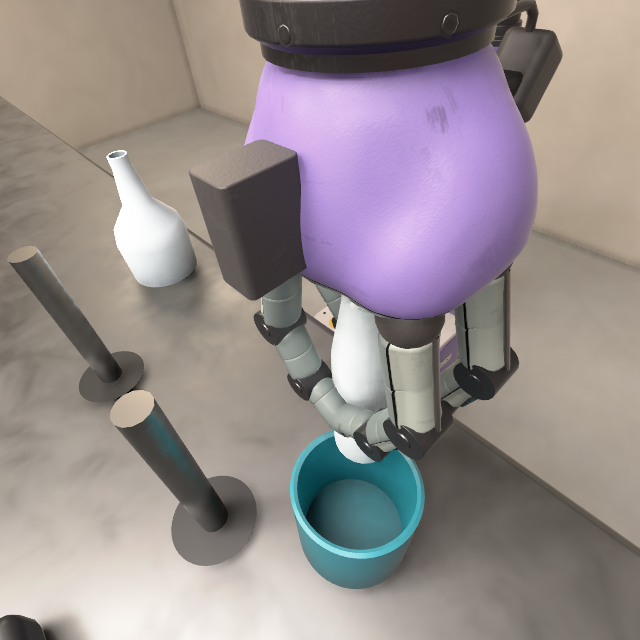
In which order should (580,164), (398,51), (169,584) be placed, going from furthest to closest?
(580,164) > (169,584) > (398,51)

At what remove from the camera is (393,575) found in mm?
255

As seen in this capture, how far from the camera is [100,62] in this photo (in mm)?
2710

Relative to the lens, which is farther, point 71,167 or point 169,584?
point 71,167

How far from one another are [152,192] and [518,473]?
245.4 centimetres

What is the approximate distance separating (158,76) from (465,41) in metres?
3.604

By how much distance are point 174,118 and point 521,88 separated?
11.808 ft

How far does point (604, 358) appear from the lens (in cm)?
127.0

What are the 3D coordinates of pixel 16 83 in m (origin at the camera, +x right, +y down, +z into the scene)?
(-1.853, -1.444, 2.474)

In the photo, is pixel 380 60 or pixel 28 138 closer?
pixel 380 60

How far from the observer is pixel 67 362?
1.332ft

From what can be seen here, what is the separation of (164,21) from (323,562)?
3.613 meters

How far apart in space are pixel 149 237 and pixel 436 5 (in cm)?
42.1

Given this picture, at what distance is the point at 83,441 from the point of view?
0.341 metres

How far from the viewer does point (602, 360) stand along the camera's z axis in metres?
1.266

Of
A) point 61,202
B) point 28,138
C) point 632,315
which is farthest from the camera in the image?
point 632,315

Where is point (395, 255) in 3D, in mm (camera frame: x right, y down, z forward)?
(17, -15, 92)

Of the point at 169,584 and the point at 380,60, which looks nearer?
the point at 380,60

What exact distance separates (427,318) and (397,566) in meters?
0.210

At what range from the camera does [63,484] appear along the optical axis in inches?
12.42

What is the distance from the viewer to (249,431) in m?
0.335

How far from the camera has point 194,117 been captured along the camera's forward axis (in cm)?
315.7

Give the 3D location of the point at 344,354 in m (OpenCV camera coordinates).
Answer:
(0.010, 0.014, 0.169)
